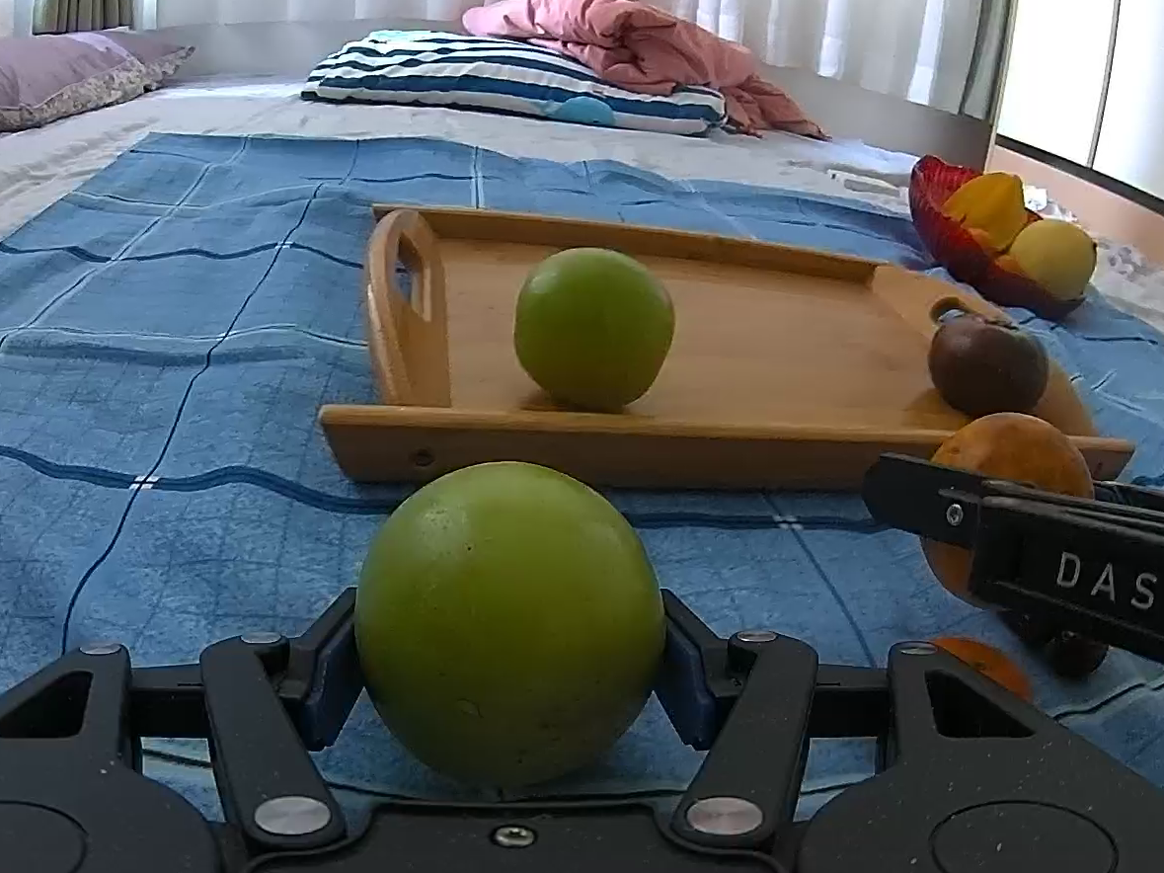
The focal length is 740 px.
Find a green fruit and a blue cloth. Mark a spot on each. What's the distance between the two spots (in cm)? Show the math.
Green fruit: pixel (510, 620), depth ≈ 10.8 cm
Blue cloth: pixel (23, 442), depth ≈ 22.3 cm
Offset in the image plane ≈ 17.7 cm
Depth offset = 22.3 - 10.8 = 11.5 cm
Straight-line distance = √(offset in the image plane² + depth offset²) = √(17.7² + 11.5²) = 21.1 cm
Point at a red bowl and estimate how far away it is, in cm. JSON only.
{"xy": [938, 214], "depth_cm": 57.6}
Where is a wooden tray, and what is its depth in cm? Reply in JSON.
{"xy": [763, 432], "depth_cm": 24.1}
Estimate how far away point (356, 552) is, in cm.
20.3
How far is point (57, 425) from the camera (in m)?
0.239
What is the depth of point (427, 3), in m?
1.481
